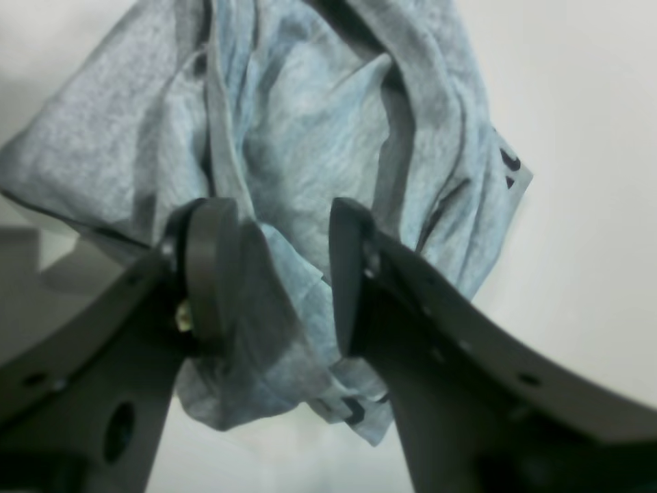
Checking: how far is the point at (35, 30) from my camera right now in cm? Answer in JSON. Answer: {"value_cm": 16.2}
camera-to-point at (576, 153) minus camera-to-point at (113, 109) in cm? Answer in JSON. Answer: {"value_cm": 13.0}
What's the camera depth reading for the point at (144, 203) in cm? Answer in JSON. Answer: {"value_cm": 15.1}
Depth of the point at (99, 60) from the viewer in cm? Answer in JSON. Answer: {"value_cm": 14.7}
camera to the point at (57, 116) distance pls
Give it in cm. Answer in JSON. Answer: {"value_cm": 14.3}
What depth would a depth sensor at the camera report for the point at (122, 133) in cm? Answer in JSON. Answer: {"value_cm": 14.8}
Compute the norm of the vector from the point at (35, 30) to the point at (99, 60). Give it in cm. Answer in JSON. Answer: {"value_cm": 4.9}
